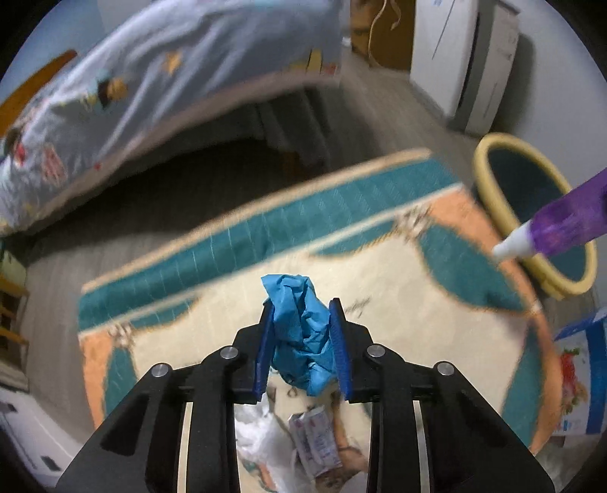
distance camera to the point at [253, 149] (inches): 26
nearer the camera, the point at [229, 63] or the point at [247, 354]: point at [247, 354]
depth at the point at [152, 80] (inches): 10
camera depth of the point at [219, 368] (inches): 3
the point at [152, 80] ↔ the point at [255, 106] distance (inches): 8
